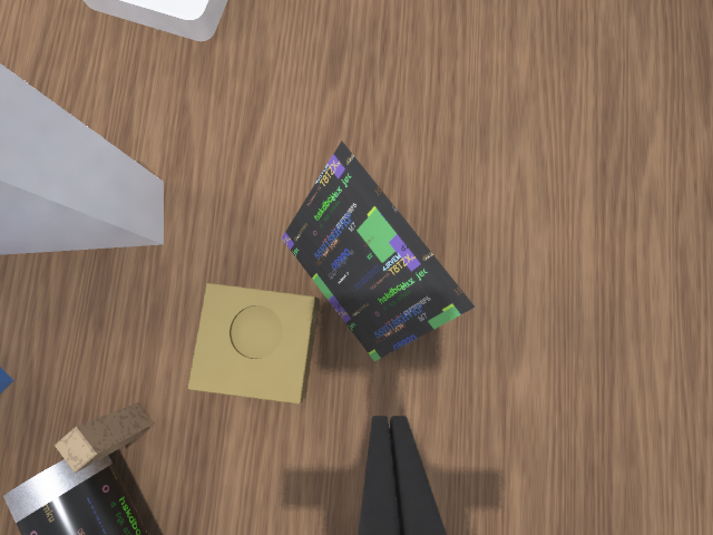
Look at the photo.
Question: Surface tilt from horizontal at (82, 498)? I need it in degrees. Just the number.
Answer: 49

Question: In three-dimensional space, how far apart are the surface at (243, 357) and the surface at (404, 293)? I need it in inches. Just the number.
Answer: 3.9

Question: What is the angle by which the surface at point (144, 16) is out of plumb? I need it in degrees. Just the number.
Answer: 0

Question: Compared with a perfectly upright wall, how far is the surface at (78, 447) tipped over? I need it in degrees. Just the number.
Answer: 90

